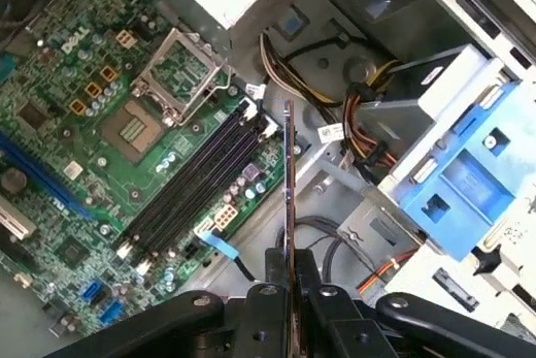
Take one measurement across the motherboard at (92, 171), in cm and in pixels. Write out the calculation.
Actual span ≈ 25.0 cm
Endpoints: (2, 265), (209, 49)
Apparent span = √((209 - 2)² + (265 - 49)²) = 299 px
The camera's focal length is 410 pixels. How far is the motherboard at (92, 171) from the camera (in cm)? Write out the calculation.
Depth = focal length × actual span / apparent span = 410 × 25.0 / 299 = 34.3 cm
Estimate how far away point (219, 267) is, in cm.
36.1
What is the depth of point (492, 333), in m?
0.093
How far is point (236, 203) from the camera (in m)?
0.342
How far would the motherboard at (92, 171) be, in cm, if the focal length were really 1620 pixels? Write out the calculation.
Depth = focal length × actual span / apparent span = 1620 × 25.0 / 299 = 135.5 cm
